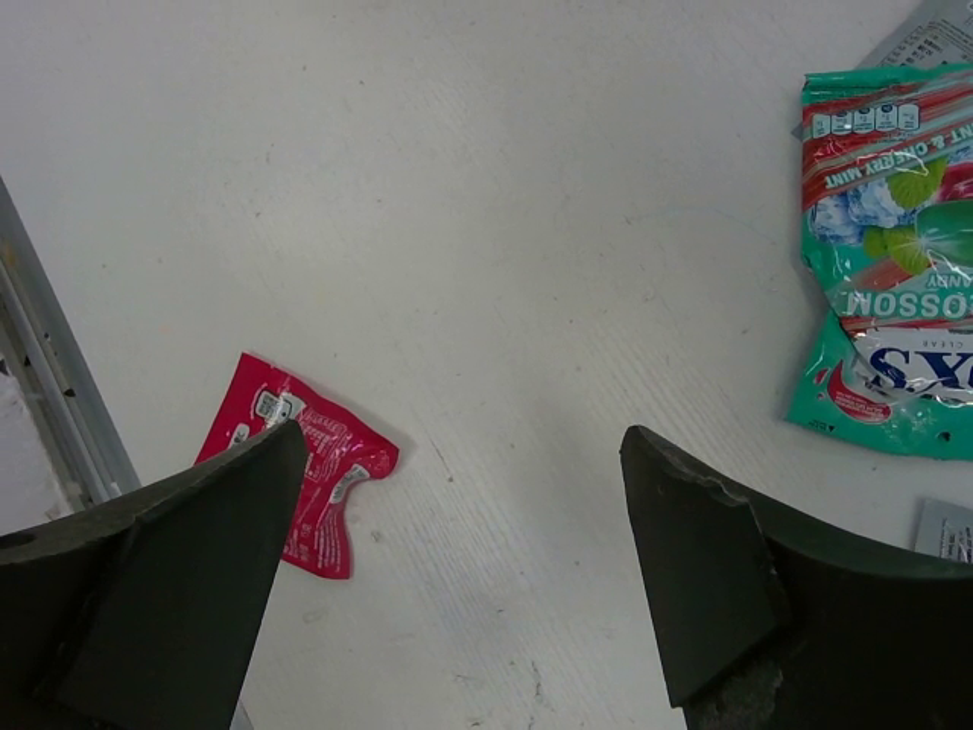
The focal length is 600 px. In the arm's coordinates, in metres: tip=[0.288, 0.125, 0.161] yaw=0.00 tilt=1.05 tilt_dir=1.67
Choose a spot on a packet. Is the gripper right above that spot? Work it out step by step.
Packet: at (887, 242)
Spot straight below the gripper: (522, 453)
Error right in the image ≈ 0.159 m
Error up in the image ≈ 0.088 m
Image right, in the arm's axes = (cos(yaw), sin(yaw)) = (cos(0.00), sin(0.00)) = (1.000, 0.000)
Image up, in the arm's axes = (-sin(yaw), cos(yaw)) = (0.000, 1.000)
Move = error right * image right + error up * image up = 0.159 * (1.000, 0.000) + 0.088 * (0.000, 1.000) = (0.159, 0.088) m
Goal = tip + move = (0.288, 0.125) + (0.159, 0.088) = (0.447, 0.213) m
Length of the move = sqrt(0.159^2 + 0.088^2) = 0.182 m
Lined up (within 0.02 m)? 0.182 >= 0.02, so no
